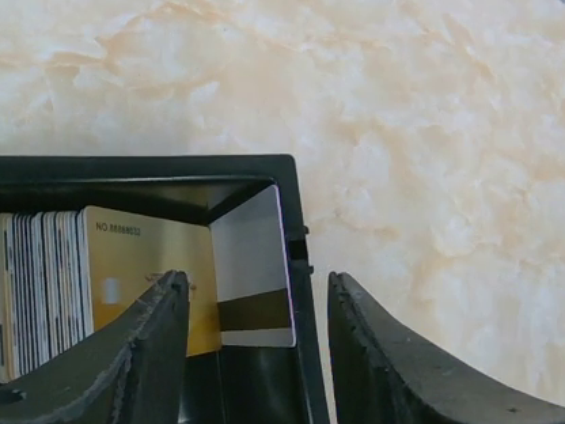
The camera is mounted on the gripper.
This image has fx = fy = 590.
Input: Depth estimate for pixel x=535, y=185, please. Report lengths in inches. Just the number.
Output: 14.8
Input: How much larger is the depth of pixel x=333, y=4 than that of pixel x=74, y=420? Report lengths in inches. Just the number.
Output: 10.9
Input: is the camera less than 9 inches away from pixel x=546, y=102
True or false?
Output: False
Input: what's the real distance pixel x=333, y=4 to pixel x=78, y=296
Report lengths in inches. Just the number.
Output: 9.0
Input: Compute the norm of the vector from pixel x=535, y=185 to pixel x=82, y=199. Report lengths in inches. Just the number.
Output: 11.5
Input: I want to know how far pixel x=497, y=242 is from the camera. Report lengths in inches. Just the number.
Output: 13.9
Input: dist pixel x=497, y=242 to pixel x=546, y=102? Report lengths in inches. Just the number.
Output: 4.4
